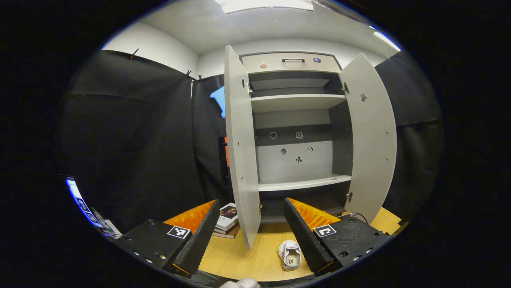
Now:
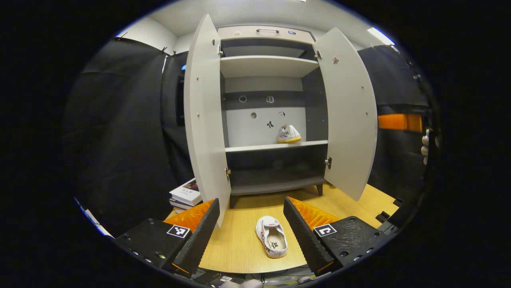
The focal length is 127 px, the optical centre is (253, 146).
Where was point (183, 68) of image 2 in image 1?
[211, 95]
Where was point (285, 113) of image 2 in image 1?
[313, 148]
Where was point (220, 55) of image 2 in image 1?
[250, 94]
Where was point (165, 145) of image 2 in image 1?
[197, 171]
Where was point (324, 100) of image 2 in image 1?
[350, 137]
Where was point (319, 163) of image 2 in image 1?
[341, 197]
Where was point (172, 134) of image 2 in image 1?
[204, 162]
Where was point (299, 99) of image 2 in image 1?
[326, 134]
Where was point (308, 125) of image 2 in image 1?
[335, 159]
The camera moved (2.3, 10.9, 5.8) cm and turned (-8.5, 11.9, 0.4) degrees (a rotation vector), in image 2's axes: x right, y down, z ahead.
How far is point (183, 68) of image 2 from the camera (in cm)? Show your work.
Match in image 1: (211, 95)
Lens distortion: too large to triangulate
Depth by eye ≈ 74.6 cm
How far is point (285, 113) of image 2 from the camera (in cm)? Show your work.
Match in image 1: (313, 148)
Lens distortion: too large to triangulate
Depth by eye ≈ 69.8 cm
